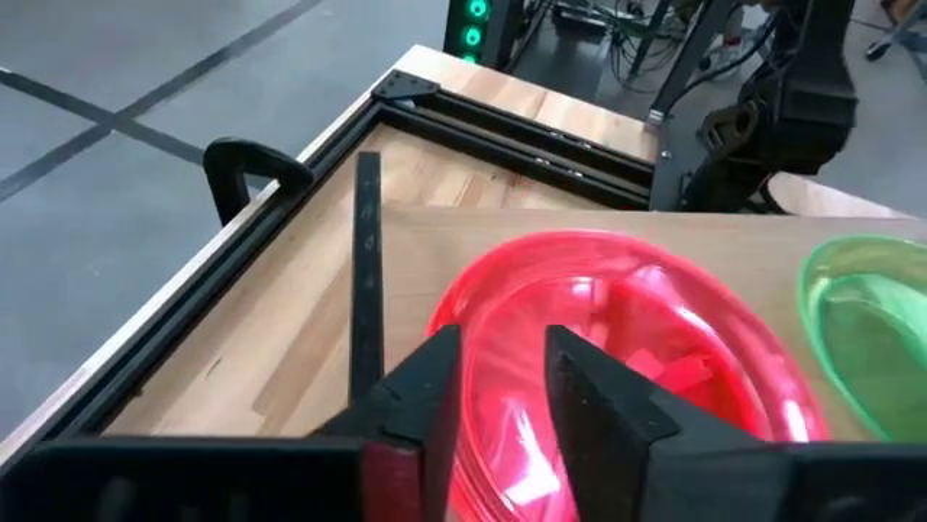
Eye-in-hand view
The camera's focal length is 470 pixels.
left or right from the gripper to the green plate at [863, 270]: Right
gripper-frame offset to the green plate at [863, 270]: Right 0.207 m / down 0.035 m / forward 0.142 m
